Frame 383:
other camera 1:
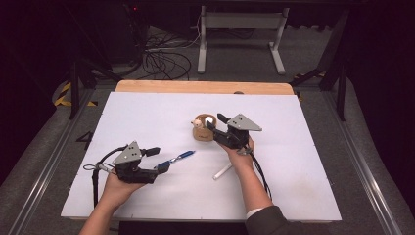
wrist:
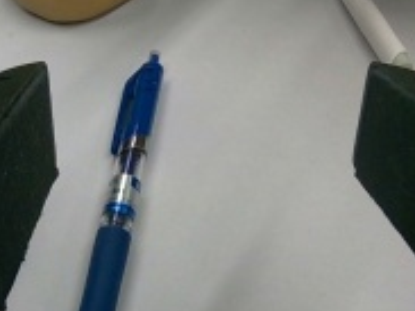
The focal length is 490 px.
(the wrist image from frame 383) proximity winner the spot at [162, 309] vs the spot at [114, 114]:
The spot at [162, 309]
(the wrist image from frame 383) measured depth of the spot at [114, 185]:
177 mm
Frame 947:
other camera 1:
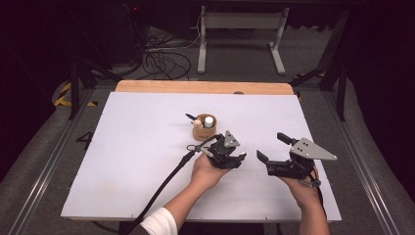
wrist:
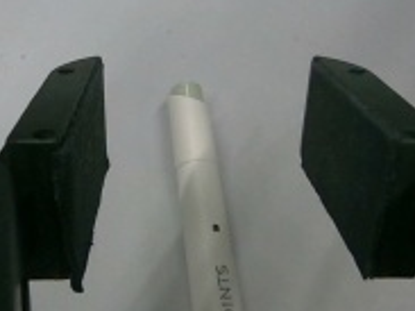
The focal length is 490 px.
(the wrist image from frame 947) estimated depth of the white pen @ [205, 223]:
133 mm
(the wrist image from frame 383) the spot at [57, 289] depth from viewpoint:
161 mm
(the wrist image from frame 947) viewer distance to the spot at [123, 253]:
138 mm
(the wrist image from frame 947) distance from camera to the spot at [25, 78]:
162 mm
